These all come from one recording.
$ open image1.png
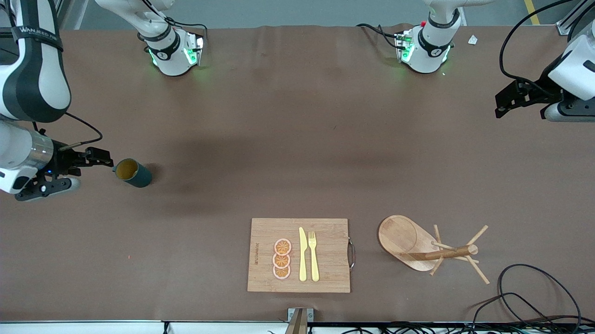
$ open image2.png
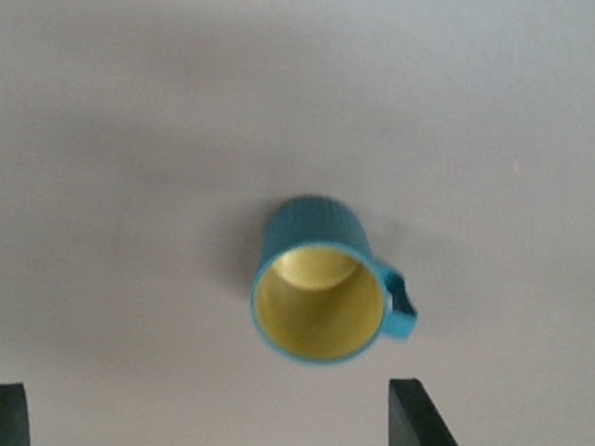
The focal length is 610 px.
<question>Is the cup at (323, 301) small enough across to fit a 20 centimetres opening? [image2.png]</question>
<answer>Yep</answer>
